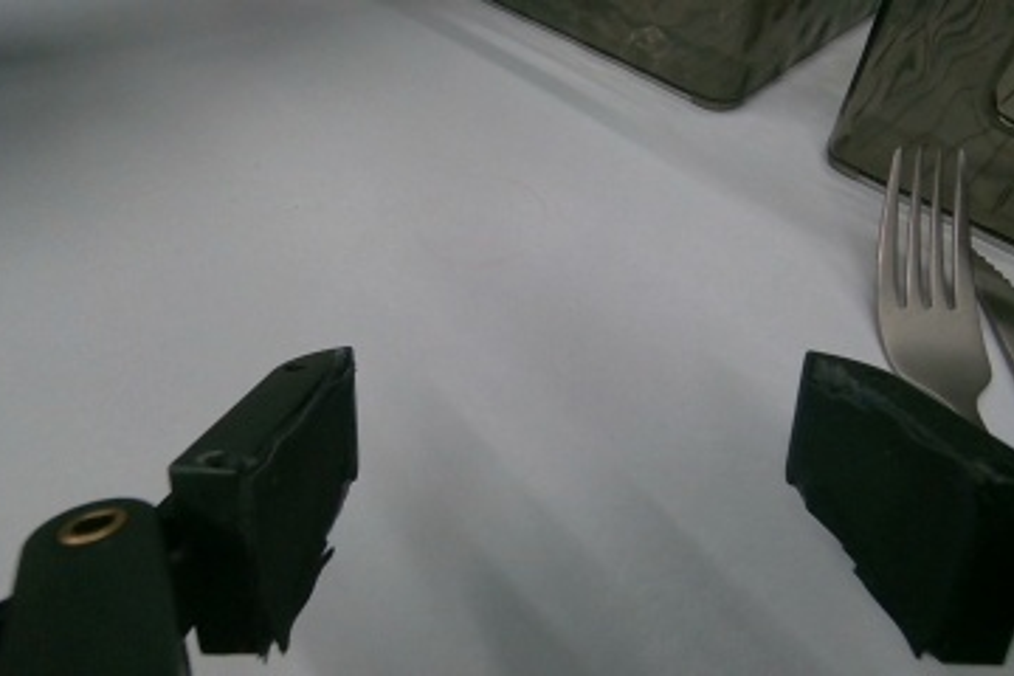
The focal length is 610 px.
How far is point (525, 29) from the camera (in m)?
0.253
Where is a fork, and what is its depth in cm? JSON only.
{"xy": [928, 316], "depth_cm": 15.1}
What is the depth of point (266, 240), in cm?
18.6
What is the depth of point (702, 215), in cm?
18.0
